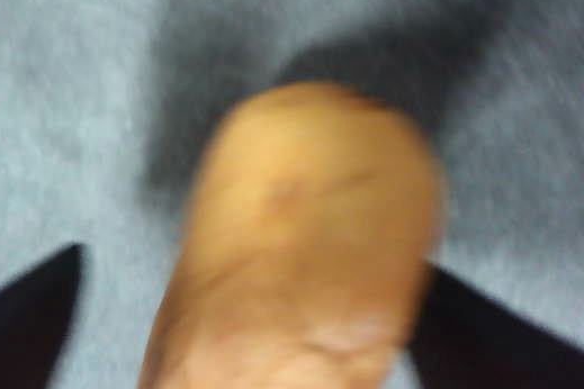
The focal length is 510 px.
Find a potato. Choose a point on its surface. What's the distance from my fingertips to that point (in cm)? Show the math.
Where the fingertips would meet: at (237, 257), depth ≈ 12.3 cm
Potato: at (295, 293), depth ≈ 9.1 cm
Forward = object depth − fingertip depth = 9.1 − 12.3 = -3.2 cm
Right of the fingertips ≈ 1.0 cm
Down from the fingertips ≈ -0.1 cm
Total distance = √(forward² + right² + down²) = √((-3.2)² + 1.0² + (-0.1)²) = 3.4 cm
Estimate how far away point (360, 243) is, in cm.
8.9
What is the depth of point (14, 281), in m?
0.100
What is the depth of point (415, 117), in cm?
12.1
